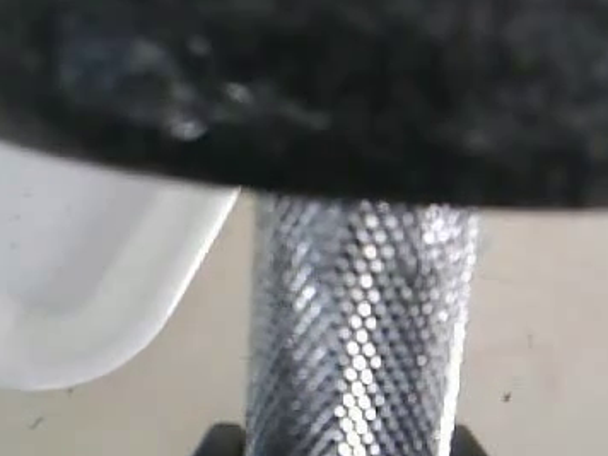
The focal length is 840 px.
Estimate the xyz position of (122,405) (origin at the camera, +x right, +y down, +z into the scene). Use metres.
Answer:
(-0.041, 0.040, 0.193)

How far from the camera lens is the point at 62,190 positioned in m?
0.20

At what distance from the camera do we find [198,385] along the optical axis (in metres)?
0.19

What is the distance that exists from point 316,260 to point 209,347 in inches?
4.55

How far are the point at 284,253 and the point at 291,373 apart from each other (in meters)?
0.01

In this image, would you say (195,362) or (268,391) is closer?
(268,391)

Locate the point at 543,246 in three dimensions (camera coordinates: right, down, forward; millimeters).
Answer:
(58, 5, 201)

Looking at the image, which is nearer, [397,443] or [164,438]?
[397,443]

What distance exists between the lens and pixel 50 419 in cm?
19.2

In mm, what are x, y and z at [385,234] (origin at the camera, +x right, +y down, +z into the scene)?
(8, 1, 82)

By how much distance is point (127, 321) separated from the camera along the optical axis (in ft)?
0.64

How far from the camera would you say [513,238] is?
7.91 inches

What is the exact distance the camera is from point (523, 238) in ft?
0.66

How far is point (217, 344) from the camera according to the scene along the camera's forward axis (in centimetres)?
19.5

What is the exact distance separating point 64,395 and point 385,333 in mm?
127

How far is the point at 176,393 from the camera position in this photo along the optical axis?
7.62 inches

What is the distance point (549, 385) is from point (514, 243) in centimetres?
3.5

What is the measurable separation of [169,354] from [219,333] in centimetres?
1.2

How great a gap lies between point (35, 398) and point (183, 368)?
1.32 inches

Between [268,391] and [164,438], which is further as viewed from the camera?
[164,438]

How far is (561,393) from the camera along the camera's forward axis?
0.20 metres
